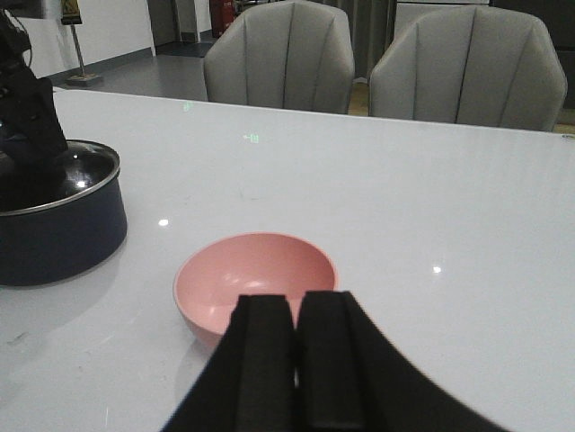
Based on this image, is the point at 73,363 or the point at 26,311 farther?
the point at 26,311

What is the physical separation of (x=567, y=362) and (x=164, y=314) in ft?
1.134

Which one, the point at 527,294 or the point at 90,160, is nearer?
the point at 527,294

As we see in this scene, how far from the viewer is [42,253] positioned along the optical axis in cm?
43.1

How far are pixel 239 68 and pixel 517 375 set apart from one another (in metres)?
1.250

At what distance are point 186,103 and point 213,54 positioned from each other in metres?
0.444

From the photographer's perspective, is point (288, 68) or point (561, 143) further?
point (288, 68)

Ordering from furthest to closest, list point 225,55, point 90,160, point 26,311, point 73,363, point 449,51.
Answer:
point 225,55 → point 449,51 → point 90,160 → point 26,311 → point 73,363

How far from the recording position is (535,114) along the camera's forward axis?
1.103m

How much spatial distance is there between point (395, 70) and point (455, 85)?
0.594ft

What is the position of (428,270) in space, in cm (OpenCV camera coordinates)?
(15.1, 6.8, 46.7)

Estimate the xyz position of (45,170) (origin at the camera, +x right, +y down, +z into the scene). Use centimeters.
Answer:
(-24.5, -3.6, 45.7)

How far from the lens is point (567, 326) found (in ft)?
1.300

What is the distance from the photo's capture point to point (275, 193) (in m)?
0.622

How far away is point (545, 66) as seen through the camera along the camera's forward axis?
1.078m

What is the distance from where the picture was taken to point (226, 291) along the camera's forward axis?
405 millimetres

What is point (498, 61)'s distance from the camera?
3.847 ft

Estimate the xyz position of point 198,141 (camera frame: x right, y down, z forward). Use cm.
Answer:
(-15.6, -11.5, 79.6)

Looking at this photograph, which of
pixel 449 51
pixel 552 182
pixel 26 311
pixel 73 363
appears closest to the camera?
pixel 73 363

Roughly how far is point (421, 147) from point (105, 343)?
1.909 feet

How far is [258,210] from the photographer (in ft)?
1.903

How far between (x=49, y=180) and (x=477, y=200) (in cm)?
51.7

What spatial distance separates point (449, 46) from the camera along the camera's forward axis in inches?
48.13
